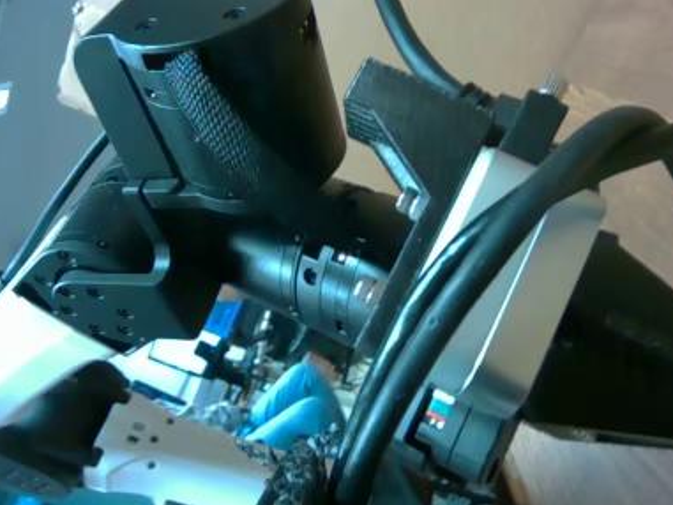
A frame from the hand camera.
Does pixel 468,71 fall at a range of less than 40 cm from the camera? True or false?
False.

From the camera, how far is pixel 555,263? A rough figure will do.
10 cm.

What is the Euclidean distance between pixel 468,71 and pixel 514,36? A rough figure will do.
Around 8 cm.

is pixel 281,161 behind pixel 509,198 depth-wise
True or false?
True.

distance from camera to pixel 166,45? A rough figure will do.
14 cm.

